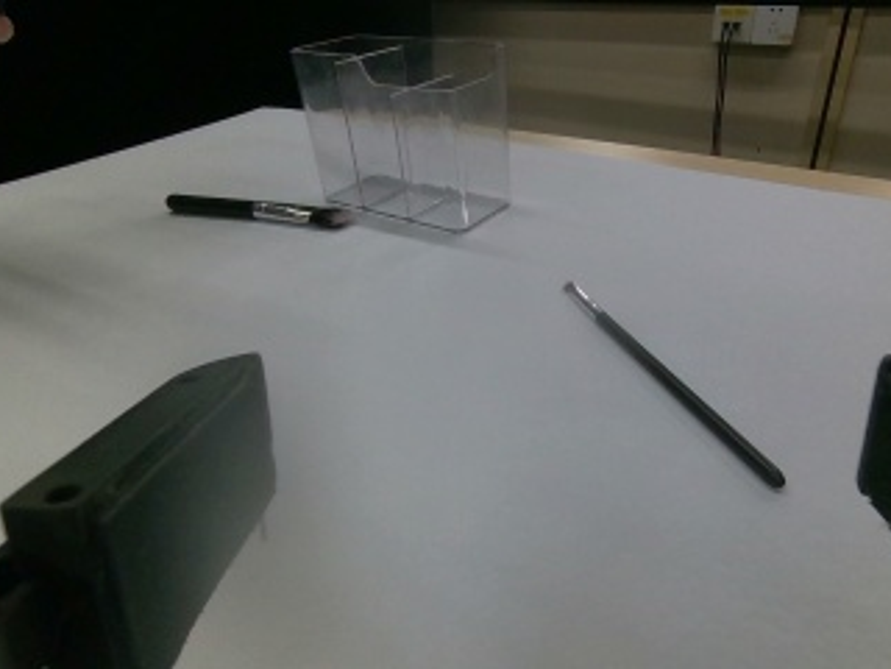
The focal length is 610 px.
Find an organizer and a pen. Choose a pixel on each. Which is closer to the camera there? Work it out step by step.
Organizer: at (399, 93), depth ≈ 33.8 cm
Pen: at (708, 416), depth ≈ 22.0 cm
Depths: 22.0 < 33.8
Closer to the camera: pen
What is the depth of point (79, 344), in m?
0.292
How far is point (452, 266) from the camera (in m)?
0.338
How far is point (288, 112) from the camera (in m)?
0.659
